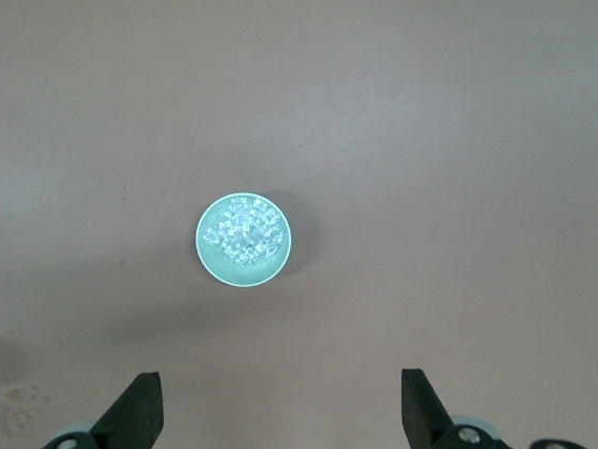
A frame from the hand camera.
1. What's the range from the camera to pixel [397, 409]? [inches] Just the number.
26.3
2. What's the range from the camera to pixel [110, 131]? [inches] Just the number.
23.9
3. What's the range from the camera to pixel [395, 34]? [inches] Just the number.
23.7
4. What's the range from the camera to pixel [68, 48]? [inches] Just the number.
23.3
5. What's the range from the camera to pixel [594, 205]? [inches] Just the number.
25.1
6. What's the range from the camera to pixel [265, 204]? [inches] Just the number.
23.1
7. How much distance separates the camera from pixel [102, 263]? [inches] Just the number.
24.7
